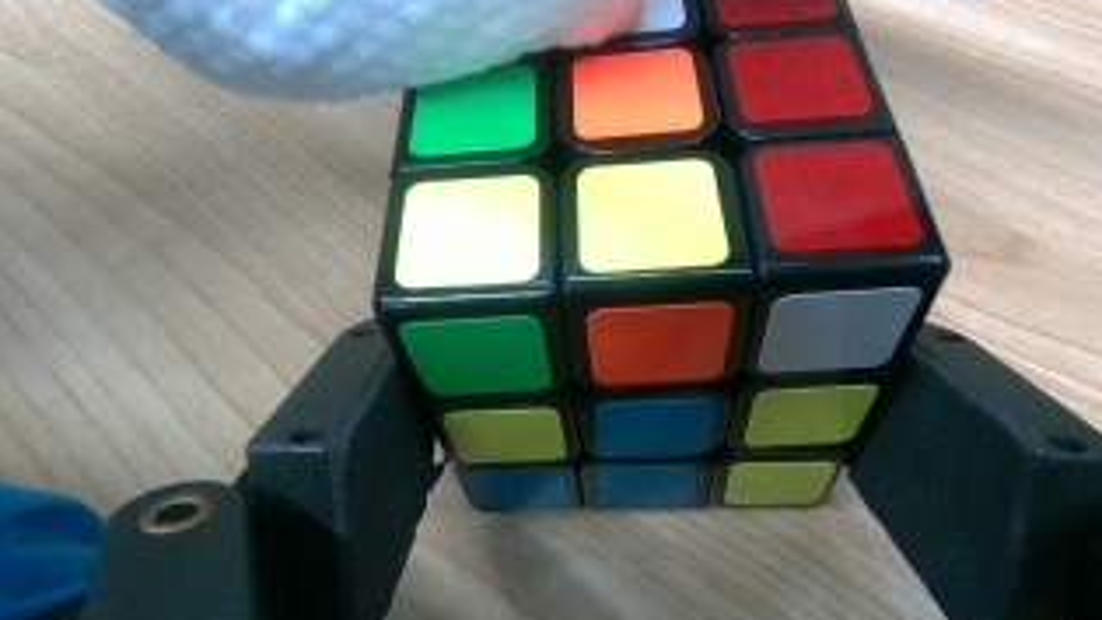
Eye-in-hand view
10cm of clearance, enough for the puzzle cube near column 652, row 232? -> yep
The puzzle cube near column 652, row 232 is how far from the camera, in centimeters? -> 7.1
